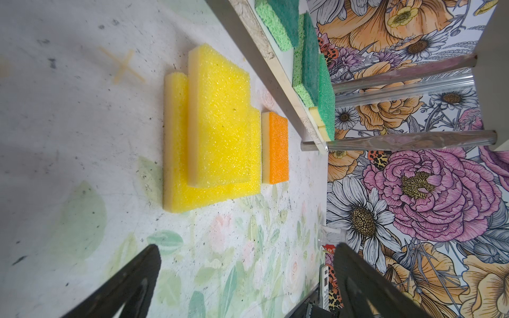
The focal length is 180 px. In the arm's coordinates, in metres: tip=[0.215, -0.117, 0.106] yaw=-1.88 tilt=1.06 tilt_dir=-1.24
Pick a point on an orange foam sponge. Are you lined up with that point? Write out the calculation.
Orange foam sponge: at (274, 124)
Where the gripper would land if lowered vertically: (148, 224)
Error right in the image ≈ 0.196 m
Error up in the image ≈ 0.115 m
Image right, in the arm's axes = (cos(yaw), sin(yaw)) = (cos(-1.88), sin(-1.88)) = (-0.304, -0.953)
Image up, in the arm's axes = (-sin(yaw), cos(yaw)) = (0.953, -0.304)
Move = error right × image right + error up × image up = 0.196 × (-0.304, -0.953) + 0.115 × (0.953, -0.304) = (0.050, -0.222) m
Target = tip + move = (0.215, -0.117) + (0.050, -0.222) = (0.265, -0.339) m
Distance to move = √(0.050² + (-0.222)²) = 0.228 m
Lined up (within 0.02 m)? 0.228 ≥ 0.02, so no
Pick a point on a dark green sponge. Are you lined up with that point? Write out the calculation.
Dark green sponge: at (278, 12)
Where the gripper would land if lowered vertically: (148, 224)
Error right in the image ≈ 0.076 m
Error up in the image ≈ 0.190 m
Image right, in the arm's axes = (cos(yaw), sin(yaw)) = (cos(-1.88), sin(-1.88)) = (-0.304, -0.953)
Image up, in the arm's axes = (-sin(yaw), cos(yaw)) = (0.953, -0.304)
Move = error right × image right + error up × image up = 0.076 × (-0.304, -0.953) + 0.190 × (0.953, -0.304) = (0.158, -0.130) m
Target = tip + move = (0.215, -0.117) + (0.158, -0.130) = (0.373, -0.247) m
Distance to move = √(0.158² + (-0.130)²) = 0.205 m
Lined up (within 0.02 m)? 0.205 ≥ 0.02, so no
